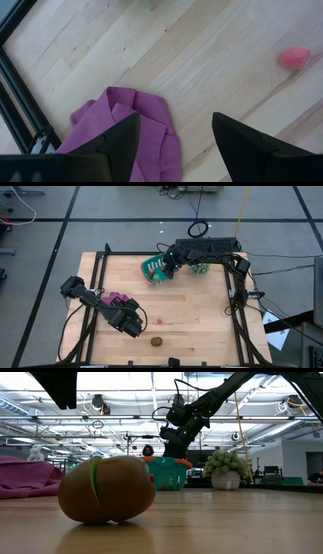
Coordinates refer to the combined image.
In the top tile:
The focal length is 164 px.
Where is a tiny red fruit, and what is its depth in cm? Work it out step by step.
Position in the image: (295, 56)
Opposite edges: (295, 46), (295, 69)
Size in pixels = 69 - 46 = 23 px
Actual size ≈ 3.0 cm
Distance from the camera = focal length · actual size / size in pixels = 164 · 3.0 / 23 = 21.4 cm
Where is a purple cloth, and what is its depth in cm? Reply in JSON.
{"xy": [150, 135], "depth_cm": 24.8}
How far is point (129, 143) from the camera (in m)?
0.082
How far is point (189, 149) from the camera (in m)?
0.258
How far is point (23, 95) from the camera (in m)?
0.353
